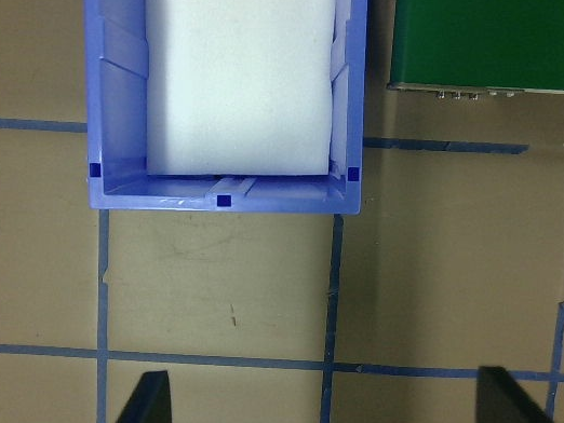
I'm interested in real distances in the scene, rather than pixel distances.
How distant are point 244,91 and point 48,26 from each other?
0.686ft

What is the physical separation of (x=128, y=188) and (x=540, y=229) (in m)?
0.398

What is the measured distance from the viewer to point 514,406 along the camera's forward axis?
11.9cm

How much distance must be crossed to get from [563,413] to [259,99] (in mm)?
455

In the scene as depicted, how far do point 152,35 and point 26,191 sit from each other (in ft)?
0.687

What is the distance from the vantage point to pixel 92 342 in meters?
0.531

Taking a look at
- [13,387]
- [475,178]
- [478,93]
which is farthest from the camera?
[13,387]

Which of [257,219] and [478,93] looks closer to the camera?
[478,93]

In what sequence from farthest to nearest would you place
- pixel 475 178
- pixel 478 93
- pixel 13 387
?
pixel 13 387 > pixel 475 178 > pixel 478 93

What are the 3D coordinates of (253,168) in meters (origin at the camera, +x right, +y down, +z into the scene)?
(-0.027, -0.040, 0.463)

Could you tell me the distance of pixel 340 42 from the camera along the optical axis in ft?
1.305

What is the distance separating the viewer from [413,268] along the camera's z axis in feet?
1.677

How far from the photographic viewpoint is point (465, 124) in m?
0.488

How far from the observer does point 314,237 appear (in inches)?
20.02

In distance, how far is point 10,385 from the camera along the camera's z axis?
541 mm

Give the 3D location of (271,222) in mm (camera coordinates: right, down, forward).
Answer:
(-10, 11, 507)

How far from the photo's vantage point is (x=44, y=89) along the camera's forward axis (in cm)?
49.2

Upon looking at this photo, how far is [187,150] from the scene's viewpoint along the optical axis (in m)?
0.460

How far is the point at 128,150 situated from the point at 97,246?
0.145 m

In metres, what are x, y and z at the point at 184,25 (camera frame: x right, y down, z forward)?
(-0.088, -0.167, 0.445)

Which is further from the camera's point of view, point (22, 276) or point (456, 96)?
point (22, 276)

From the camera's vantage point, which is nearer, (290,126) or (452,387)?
(290,126)

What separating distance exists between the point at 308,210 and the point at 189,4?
0.737ft
